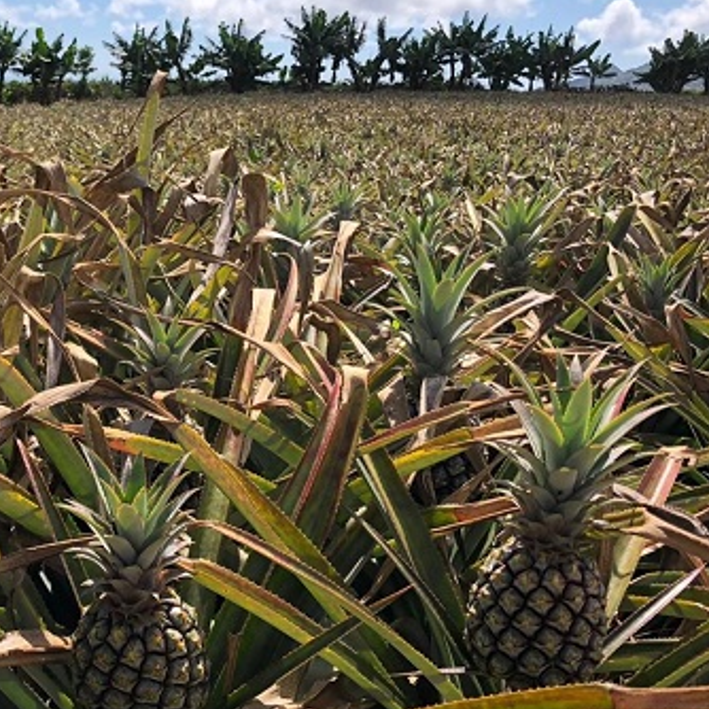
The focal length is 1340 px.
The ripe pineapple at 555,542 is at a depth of 1.23 m.
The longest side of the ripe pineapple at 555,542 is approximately 0.28 m.
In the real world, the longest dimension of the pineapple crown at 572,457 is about 0.17 m.
